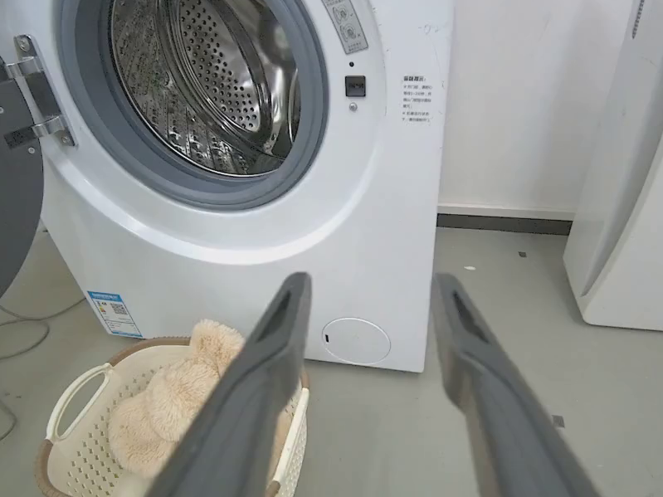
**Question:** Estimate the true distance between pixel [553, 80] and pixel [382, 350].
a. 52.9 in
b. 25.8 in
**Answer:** b

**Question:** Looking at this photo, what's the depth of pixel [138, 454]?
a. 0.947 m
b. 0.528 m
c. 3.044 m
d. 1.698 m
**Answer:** b

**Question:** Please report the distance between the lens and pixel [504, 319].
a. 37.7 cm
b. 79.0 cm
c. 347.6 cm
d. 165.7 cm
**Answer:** b

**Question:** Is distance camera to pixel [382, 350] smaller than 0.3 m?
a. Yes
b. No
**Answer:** b

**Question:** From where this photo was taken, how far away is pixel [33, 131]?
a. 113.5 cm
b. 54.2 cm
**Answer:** b

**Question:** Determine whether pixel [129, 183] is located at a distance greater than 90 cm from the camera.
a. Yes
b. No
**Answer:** b

